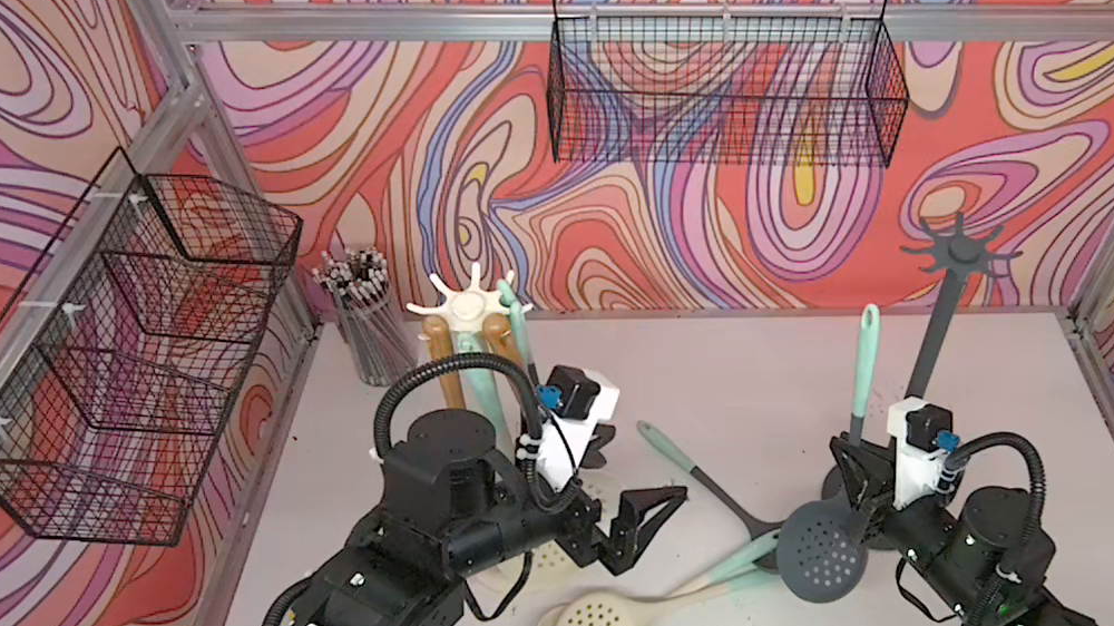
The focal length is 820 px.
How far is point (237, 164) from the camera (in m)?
1.029
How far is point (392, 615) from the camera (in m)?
0.499
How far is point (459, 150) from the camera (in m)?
1.059
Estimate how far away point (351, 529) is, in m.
0.547
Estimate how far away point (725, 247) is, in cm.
118.6
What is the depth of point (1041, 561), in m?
0.599
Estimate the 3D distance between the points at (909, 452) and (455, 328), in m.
0.390
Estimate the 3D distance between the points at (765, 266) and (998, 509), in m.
0.654
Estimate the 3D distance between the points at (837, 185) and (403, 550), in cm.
79.5
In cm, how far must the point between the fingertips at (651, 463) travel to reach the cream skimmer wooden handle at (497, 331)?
16.8
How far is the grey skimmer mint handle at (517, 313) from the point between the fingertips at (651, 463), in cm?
16.8
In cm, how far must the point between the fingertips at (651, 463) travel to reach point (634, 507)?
10.3
